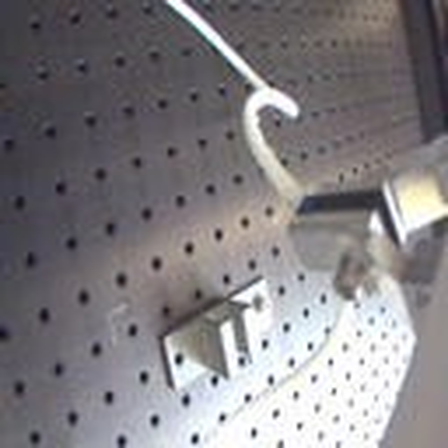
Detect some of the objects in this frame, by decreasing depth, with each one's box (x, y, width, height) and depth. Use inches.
- white cable: [164, 0, 106, 88]; 10.1 in
- metal bracket: [161, 280, 112, 108]; 8.9 in

